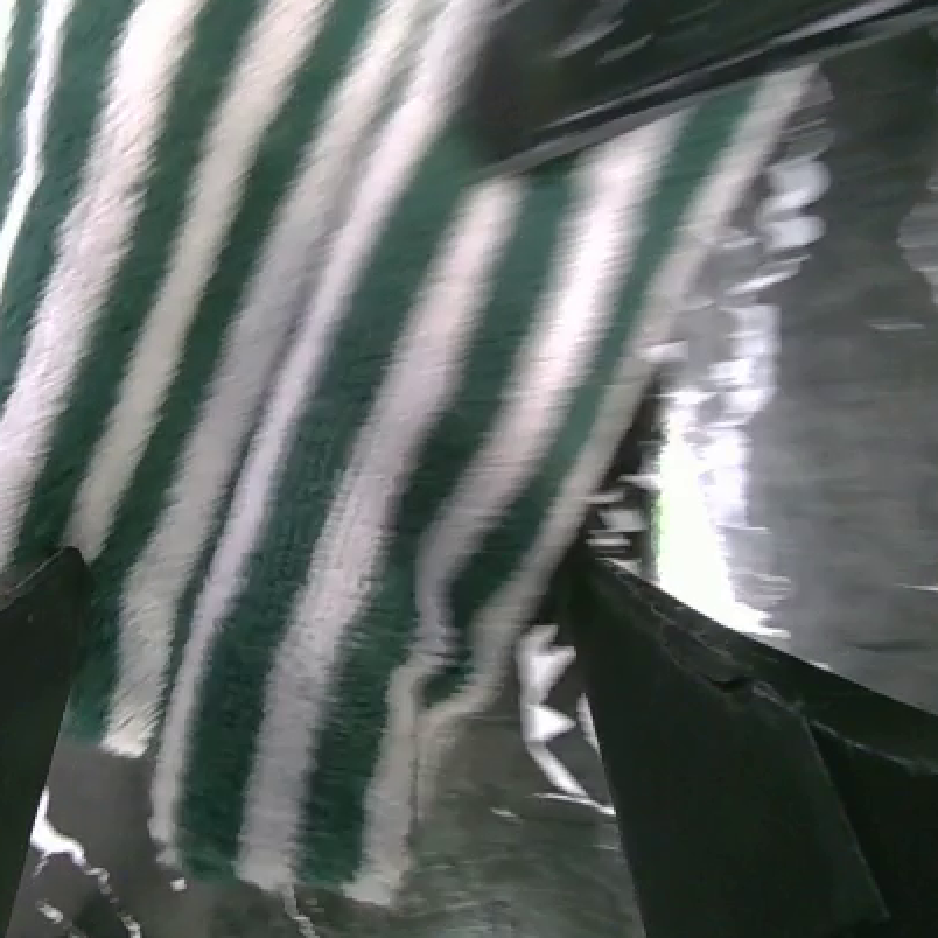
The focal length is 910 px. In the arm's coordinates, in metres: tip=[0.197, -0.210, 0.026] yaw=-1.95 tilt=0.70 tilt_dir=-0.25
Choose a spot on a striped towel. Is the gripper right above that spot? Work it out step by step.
Striped towel: pixel (24, 227)
Spot straight below the gripper: (325, 586)
Offset right in the image ≈ -0.044 m
Offset up in the image ≈ 0.056 m
Image right, in the arm's axes = (cos(yaw), sin(yaw)) = (cos(-1.95), sin(-1.95)) = (-0.370, -0.929)
Image up, in the arm's axes = (-sin(yaw), cos(yaw)) = (0.929, -0.370)
Move = offset right · image right + offset up · image up = -0.044 · (-0.370, -0.929) + 0.056 · (0.929, -0.370) = (0.068, 0.020) m
Goal = tip + move = (0.197, -0.210) + (0.068, 0.020) = (0.265, -0.190) m
Distance to move = √(0.068² + 0.020²) = 0.071 m
Lined up (within 0.02 m)? 0.071 ≥ 0.02, so no
